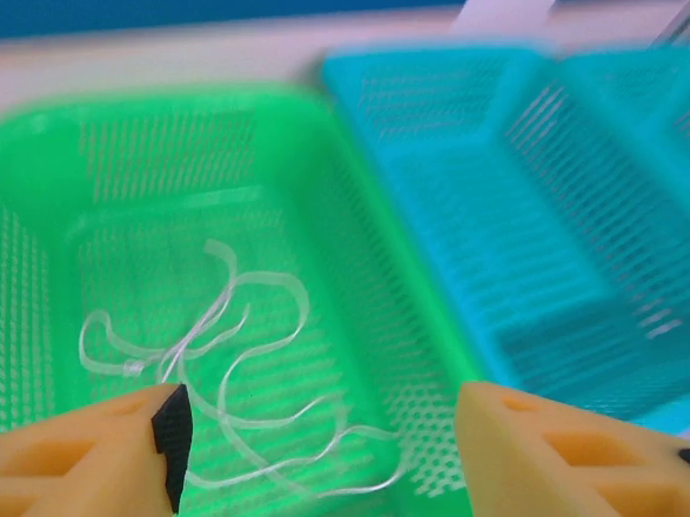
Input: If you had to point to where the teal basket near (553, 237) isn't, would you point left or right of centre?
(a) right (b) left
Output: b
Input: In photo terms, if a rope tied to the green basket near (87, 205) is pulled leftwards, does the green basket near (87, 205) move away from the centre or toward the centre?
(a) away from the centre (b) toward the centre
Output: a
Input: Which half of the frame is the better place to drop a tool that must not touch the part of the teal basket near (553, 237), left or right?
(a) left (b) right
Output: a
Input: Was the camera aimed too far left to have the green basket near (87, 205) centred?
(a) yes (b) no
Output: b
